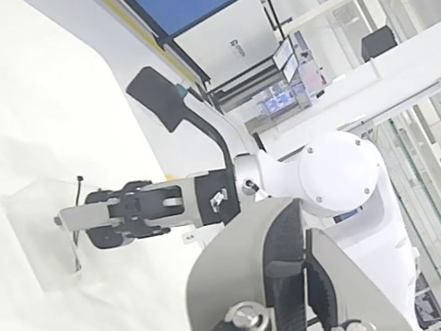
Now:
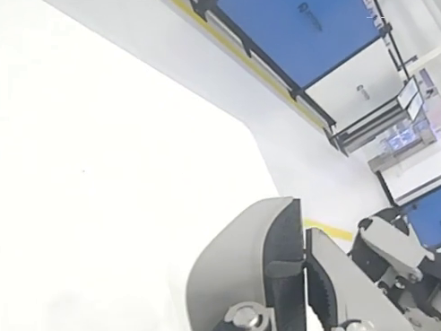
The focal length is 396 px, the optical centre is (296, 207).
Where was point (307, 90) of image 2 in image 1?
[176, 38]
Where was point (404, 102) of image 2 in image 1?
[280, 63]
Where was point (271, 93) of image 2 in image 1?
[133, 37]
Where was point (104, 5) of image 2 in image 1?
out of view
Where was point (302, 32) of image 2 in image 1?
out of view
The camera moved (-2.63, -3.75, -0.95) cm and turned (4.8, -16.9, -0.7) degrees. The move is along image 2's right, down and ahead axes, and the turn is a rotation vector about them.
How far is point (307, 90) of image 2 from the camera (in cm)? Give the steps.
Match in image 1: (176, 38)
Lens distortion: small
Without the rotation = (176, 38) rotated by (-4.8, 16.9, 0.7) degrees = (300, 82)
Disparity in y = 82 − 90 = -8 px, too small to triangulate
Depth by eye ≈ 248.3 cm
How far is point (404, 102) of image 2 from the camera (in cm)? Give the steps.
Match in image 1: (280, 63)
Lens distortion: small
Without the rotation = (280, 63) rotated by (-4.8, 16.9, 0.7) degrees = (400, 96)
Disparity in y = 96 − 102 = -6 px, too small to triangulate
Depth by eye ≈ 271.2 cm
